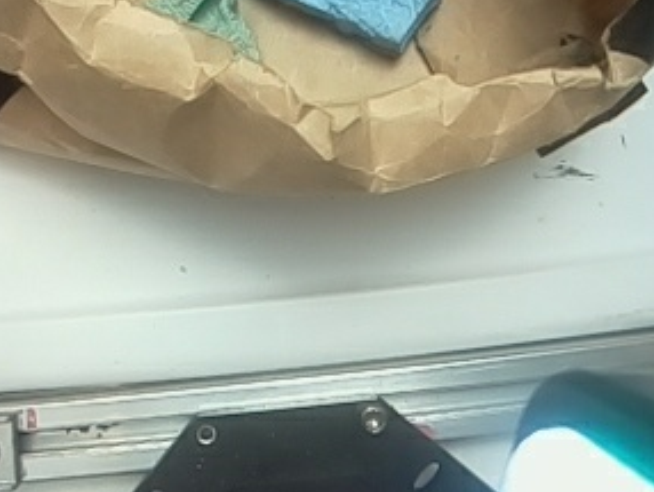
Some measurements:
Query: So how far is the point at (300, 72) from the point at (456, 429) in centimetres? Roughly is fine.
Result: approx. 15 centimetres
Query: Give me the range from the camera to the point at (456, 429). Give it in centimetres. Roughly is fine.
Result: approx. 30 centimetres
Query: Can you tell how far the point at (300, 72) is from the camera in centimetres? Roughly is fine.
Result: approx. 29 centimetres
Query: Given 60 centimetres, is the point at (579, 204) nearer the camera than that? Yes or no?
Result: yes
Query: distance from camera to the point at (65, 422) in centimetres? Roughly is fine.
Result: approx. 28 centimetres
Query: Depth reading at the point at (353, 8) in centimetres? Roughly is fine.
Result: approx. 28 centimetres
